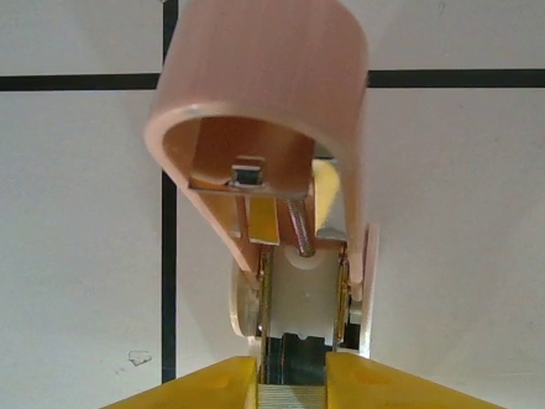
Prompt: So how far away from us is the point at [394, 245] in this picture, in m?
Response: 0.110 m

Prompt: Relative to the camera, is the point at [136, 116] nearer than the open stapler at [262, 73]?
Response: no

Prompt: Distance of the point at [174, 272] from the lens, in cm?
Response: 12.2 cm

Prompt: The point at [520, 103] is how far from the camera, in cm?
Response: 10.2 cm

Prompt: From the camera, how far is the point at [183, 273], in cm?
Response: 12.2 cm

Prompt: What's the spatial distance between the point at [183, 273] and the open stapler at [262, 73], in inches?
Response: 3.3 in

